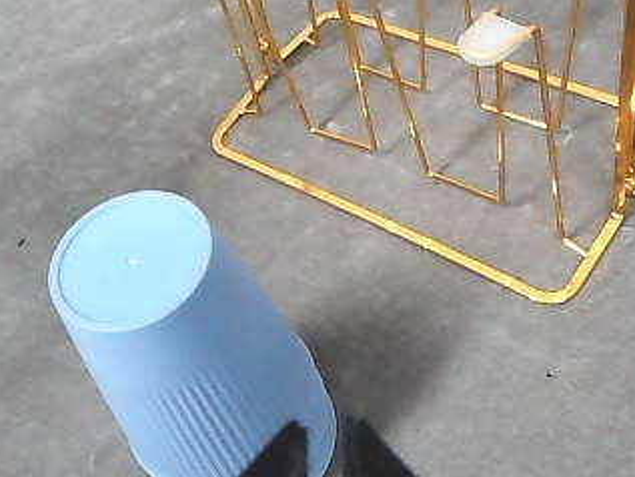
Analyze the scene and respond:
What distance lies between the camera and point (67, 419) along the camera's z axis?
43.9cm

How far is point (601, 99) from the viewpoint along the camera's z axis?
0.48 metres

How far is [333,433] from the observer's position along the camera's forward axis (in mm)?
397

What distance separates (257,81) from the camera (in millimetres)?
549

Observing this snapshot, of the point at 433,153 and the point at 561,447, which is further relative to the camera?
the point at 433,153

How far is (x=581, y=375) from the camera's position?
15.49 inches

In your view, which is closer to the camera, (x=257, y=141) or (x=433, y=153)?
(x=433, y=153)

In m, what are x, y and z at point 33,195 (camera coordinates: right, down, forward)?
(-0.168, -0.025, 0.534)

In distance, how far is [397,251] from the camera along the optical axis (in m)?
0.45

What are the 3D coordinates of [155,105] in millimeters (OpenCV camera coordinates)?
(-100, -82, 556)

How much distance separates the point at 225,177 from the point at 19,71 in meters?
0.19

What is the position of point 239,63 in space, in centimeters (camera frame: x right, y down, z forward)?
(-4.9, -11.0, 56.4)

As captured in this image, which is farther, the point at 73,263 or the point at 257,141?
the point at 257,141

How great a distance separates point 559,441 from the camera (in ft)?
1.24

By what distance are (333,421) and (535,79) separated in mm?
226

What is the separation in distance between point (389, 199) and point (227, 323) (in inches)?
7.49

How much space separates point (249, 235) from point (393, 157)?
8.9 centimetres

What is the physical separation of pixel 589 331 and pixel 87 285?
0.748 ft

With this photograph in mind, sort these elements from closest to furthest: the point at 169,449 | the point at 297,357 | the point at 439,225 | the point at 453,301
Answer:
the point at 169,449, the point at 297,357, the point at 453,301, the point at 439,225

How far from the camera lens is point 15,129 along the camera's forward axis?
572 millimetres

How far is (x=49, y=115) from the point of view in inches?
22.55

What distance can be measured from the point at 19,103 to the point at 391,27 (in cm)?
24.5

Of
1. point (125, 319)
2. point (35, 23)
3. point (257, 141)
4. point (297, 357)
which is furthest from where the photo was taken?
point (35, 23)
